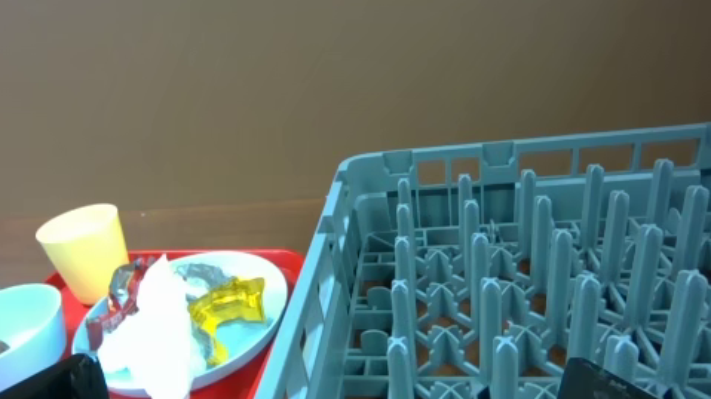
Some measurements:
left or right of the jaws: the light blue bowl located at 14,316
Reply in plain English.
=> The light blue bowl located at 14,316 is positioned to the gripper's left.
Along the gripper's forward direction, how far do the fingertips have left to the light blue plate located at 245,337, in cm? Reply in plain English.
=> Measured along the approach axis, the fingertips are short of the light blue plate located at 245,337 by 23.2 centimetres.
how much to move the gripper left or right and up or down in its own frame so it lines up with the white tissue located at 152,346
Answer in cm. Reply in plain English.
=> Aligning the claw with the white tissue located at 152,346 in the gripper's own frame takes 12.6 centimetres left and 16.3 centimetres down.
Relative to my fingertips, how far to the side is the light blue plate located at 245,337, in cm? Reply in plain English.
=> Seen from the wrist camera, the light blue plate located at 245,337 is offset from the fingertips by 6.7 centimetres left.
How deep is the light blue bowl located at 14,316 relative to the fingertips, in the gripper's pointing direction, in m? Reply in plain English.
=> The remaining forward travel before the fingers are even with the light blue bowl located at 14,316 is 0.272 metres.
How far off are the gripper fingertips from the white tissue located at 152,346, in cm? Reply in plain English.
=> The white tissue located at 152,346 sits 28.3 centimetres from the gripper's fingertips.
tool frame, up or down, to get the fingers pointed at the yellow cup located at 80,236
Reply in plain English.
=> In the end effector's frame, pointing straight at the yellow cup located at 80,236 requires the gripper to move down.
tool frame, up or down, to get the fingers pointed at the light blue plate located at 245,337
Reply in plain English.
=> In gripper coordinates, pointing straight at the light blue plate located at 245,337 requires the gripper to move down.
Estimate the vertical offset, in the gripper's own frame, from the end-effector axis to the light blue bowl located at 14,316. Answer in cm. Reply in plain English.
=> The up/down offset of the light blue bowl located at 14,316 from the tool axis, in the gripper's own frame, is 19.8 centimetres down.
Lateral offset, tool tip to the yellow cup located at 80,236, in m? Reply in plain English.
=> The side-to-side move that centers the gripper on the yellow cup located at 80,236 is 0.229 metres left.
